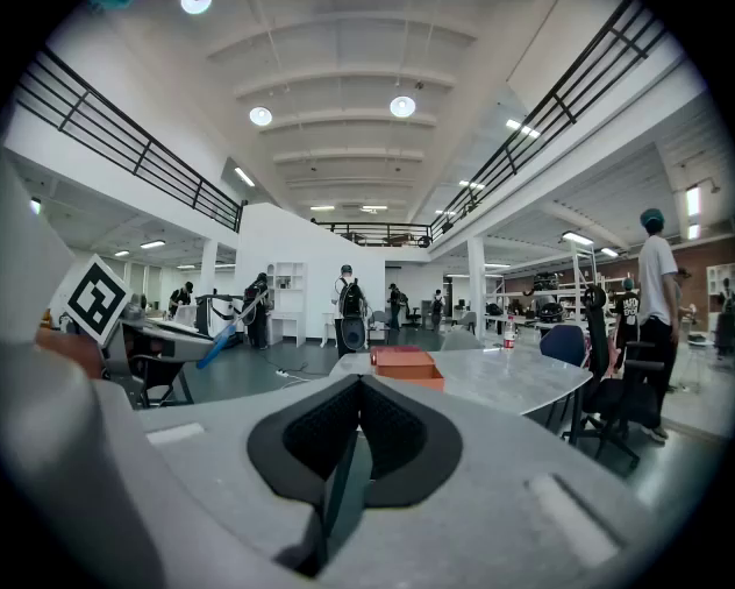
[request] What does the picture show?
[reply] A fisheye view from a gripper shows a bright, high-ceilinged workspace with tables, chairs and several people standing around.
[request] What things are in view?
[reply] People, tables, chairs, a box, a bottle, railings, ceiling lights
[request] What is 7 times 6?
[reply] 42
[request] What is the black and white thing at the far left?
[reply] It is a square marker with a black and white pattern.
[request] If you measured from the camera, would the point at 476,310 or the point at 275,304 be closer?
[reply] The point at 476,310.
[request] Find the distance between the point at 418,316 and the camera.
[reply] 19.7 ft.
